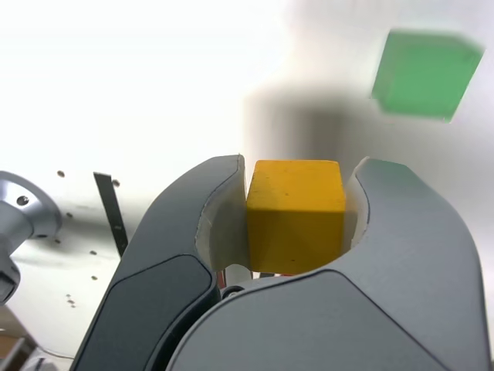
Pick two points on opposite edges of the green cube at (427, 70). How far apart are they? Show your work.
Physical size: about 5.0 cm
Opposite edges: (415, 115), (437, 35)
Apparent size = sqrt((437 - 415)^2 + (115 - 35)^2) = 83 px
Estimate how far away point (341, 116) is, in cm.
23.1
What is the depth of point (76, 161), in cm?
31.1
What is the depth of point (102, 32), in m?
0.224
